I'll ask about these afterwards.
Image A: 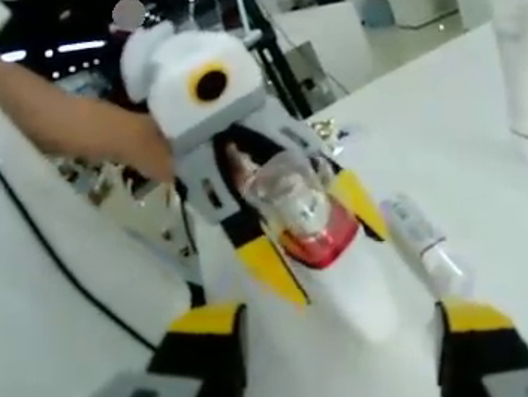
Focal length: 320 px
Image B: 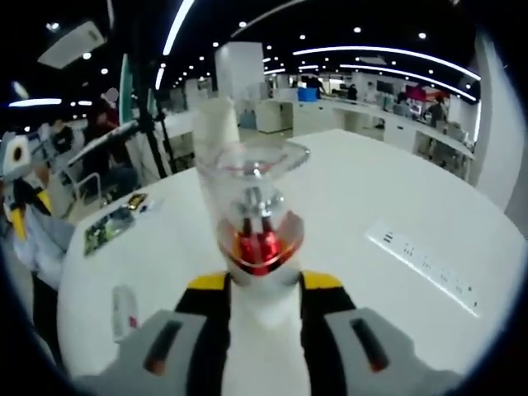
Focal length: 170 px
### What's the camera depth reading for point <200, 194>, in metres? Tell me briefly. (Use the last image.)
0.355 metres from the camera.

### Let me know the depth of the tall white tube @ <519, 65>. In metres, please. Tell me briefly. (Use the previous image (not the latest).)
Maybe 0.192 metres.

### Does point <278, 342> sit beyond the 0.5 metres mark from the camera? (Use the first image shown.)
Nope

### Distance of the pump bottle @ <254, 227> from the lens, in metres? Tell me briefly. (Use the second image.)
Roughly 0.070 metres from the viewpoint.

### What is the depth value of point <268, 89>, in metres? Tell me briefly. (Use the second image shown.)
It's roughly 3.460 metres from the lens.

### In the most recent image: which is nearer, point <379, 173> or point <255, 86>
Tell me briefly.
Point <379, 173>.

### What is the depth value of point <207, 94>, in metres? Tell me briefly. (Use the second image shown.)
Its depth is about 4.543 metres.

